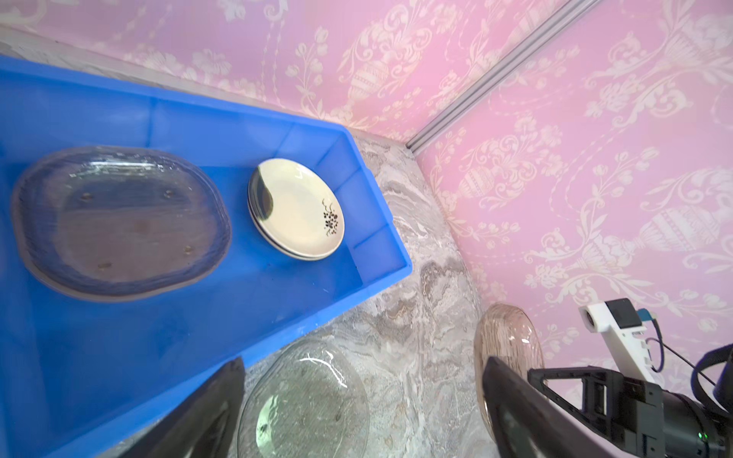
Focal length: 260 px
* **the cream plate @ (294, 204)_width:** 15 centimetres
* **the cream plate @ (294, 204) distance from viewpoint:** 38 centimetres
